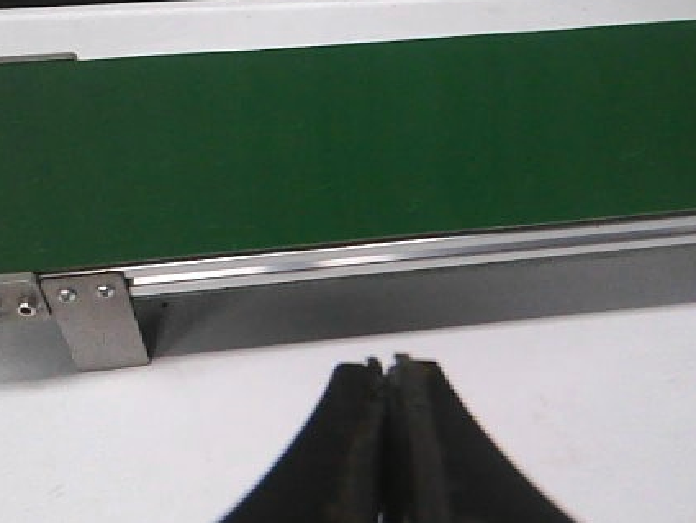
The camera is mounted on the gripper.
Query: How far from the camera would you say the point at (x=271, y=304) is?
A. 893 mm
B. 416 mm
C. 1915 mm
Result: B
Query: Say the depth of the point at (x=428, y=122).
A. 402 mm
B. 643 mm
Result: A
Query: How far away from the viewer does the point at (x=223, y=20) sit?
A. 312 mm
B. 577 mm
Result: B
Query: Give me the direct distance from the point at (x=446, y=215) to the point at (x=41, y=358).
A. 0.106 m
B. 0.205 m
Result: B
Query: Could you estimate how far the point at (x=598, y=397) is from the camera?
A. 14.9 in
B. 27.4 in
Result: A
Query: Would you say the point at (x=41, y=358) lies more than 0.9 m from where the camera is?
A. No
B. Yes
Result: A
